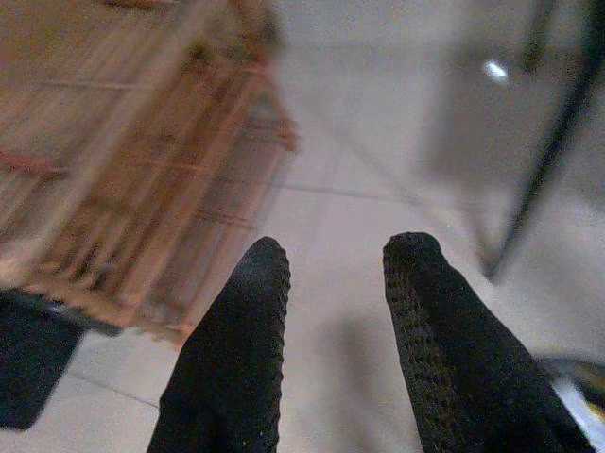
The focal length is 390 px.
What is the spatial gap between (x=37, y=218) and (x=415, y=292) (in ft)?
1.45

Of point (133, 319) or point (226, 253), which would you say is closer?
point (133, 319)

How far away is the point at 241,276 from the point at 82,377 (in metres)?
0.91

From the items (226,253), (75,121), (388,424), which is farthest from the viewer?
(226,253)

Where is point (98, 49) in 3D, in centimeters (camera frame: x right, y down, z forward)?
(-29.8, -25.8, 55.0)

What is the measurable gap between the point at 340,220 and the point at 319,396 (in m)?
0.35

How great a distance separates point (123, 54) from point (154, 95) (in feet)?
0.32

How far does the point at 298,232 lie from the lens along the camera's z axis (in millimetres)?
839

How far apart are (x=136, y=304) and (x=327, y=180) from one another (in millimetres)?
500

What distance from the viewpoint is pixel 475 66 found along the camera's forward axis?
929mm

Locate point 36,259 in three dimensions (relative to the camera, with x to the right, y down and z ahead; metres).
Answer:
(-0.283, 0.032, 0.402)

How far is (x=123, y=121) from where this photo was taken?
463 millimetres

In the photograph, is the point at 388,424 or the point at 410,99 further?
the point at 410,99

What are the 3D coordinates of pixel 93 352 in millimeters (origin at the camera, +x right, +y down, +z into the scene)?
(-456, 267, 823)

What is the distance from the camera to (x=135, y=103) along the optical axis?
475mm

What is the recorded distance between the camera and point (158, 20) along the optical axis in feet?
1.80

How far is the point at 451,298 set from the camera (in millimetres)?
69

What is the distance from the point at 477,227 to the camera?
0.73 m

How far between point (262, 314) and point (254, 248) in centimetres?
2.6

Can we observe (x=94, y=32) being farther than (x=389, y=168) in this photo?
No

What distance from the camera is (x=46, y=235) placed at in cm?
39.9

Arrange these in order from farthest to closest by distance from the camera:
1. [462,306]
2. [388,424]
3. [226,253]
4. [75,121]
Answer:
[226,253] > [388,424] > [75,121] > [462,306]

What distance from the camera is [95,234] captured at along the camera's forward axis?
1.759 feet
